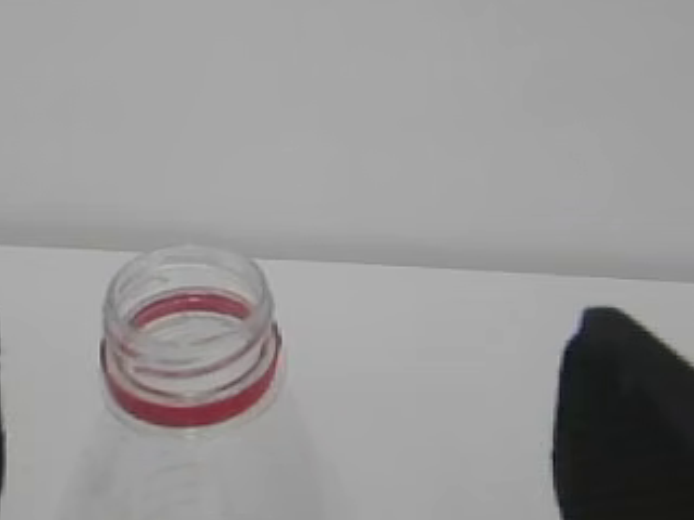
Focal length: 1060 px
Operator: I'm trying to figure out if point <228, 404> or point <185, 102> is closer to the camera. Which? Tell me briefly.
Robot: I'd say point <228, 404>.
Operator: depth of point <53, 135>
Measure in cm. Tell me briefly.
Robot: Roughly 52.6 centimeters from the viewpoint.
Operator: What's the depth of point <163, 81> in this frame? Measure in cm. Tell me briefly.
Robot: The depth is 50.2 centimeters.
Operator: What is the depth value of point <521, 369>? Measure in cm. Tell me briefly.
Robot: Around 49.2 centimeters.
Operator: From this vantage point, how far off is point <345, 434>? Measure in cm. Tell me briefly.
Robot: Around 45.7 centimeters.
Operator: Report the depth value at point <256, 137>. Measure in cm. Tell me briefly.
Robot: Maybe 52.0 centimeters.
